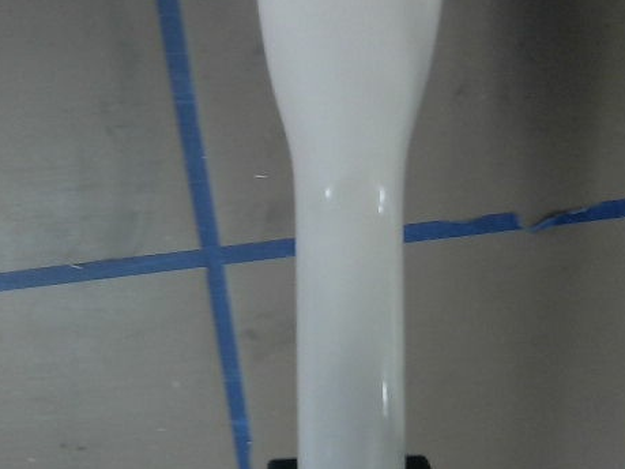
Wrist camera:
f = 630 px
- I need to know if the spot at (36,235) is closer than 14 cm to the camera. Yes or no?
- no
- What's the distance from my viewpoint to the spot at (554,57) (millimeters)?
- 288 mm or so.
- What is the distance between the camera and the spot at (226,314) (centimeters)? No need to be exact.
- 33 cm.
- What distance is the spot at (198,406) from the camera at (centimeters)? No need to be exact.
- 35 cm.
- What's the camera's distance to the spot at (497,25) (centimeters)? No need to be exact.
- It's about 28 cm away.
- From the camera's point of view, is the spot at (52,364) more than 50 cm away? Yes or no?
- no
